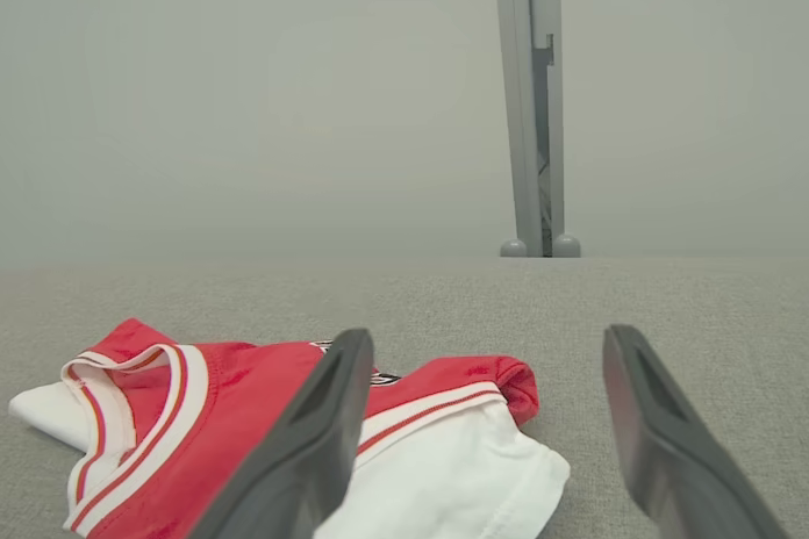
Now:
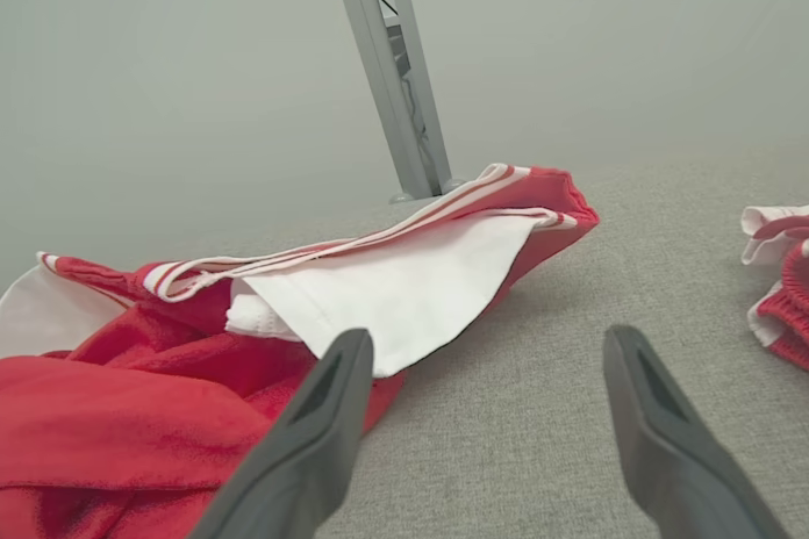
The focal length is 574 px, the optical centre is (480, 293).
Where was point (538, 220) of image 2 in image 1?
moved
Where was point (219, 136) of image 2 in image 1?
[366, 164]
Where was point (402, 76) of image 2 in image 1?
[539, 137]
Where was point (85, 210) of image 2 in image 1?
[235, 208]
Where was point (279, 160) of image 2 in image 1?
[413, 193]
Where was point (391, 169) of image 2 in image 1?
[510, 216]
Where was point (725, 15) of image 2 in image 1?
out of view
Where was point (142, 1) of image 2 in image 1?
[328, 42]
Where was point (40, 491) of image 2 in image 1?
hidden
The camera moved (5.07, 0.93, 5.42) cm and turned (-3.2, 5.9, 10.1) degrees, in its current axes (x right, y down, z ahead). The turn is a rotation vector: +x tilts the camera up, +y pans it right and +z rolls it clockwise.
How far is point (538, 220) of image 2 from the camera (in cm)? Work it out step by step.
Match in image 1: it moved, so can't triangulate
Estimated depth ≈ 24.2 cm
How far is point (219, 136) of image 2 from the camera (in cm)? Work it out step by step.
Match in image 1: (366, 164)
Lens distortion: small
With the camera's turn undone = (366, 164) rotated by (3.2, -5.9, -10.1) degrees = (276, 154)
Disparity in x = 276 − 219 = 57 px
Pixels from centre = 276 − 480 = -204 px
Depth = (focal length × move right − pixels from centre × move ahead) ÷ disparity = (574 × 5.07 − (-204) × 5.42) ÷ 57 = (2910.18 − (-1105.68)) ÷ 57 = 4015.86 ÷ 57 = 70.5 cm
